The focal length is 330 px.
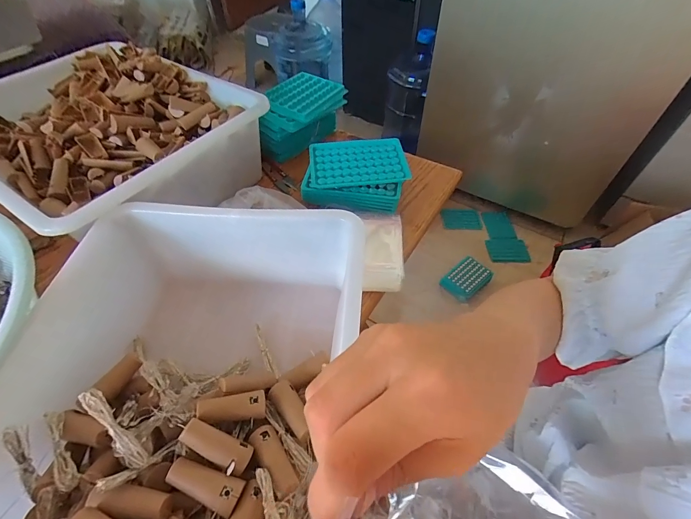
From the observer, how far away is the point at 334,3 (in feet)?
5.01

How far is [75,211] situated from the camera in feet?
1.00

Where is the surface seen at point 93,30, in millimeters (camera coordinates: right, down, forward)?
(-984, -896, 1308)

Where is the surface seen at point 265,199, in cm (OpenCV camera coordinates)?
(-10.4, -7.8, 43.6)

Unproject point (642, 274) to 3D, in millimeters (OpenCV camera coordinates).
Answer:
(207, 10, 234)

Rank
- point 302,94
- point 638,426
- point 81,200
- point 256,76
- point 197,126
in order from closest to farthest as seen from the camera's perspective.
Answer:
point 638,426 < point 81,200 < point 197,126 < point 302,94 < point 256,76

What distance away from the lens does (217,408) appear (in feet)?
0.83

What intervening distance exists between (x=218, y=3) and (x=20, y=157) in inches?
86.96

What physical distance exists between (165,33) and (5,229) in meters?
2.02

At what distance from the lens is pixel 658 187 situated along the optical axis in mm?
915

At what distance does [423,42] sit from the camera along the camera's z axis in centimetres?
108.3

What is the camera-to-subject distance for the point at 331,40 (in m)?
1.43

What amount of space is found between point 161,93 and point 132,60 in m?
0.07

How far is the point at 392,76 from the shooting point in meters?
1.17

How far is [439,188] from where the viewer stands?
0.48 m

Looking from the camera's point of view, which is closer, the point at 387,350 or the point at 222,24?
the point at 387,350

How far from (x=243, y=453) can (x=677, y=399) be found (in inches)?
11.16

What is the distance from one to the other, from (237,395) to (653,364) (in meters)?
0.30

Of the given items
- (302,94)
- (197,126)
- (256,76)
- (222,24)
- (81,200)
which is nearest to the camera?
(81,200)

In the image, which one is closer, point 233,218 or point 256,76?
point 233,218

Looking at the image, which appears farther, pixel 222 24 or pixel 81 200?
pixel 222 24

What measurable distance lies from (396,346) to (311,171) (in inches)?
14.10

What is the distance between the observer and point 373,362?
0.427 ft
